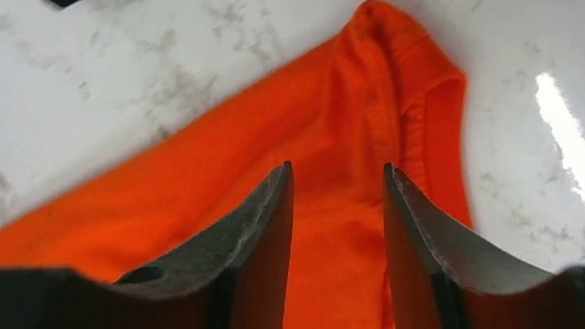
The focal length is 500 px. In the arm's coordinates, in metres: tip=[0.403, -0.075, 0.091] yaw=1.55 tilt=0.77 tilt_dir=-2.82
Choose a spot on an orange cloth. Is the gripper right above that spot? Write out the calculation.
Orange cloth: at (375, 98)
Going straight down, the gripper lands at: (385, 136)
Offset right in the image ~ -0.004 m
Offset up in the image ~ 0.017 m
Image right, in the arm's axes = (cos(yaw), sin(yaw)) = (cos(1.55), sin(1.55)) = (0.021, 1.000)
Image up, in the arm's axes = (-sin(yaw), cos(yaw)) = (-1.000, 0.021)
Move = offset right * image right + offset up * image up = -0.004 * (0.021, 1.000) + 0.017 * (-1.000, 0.021) = (-0.017, -0.004) m
Target = tip + move = (0.403, -0.075) + (-0.017, -0.004) = (0.386, -0.079) m
Distance to move = sqrt((-0.017)**2 + (-0.004)**2) = 0.017 m
Lined up (within 0.02 m)? 0.017 < 0.02, so yes
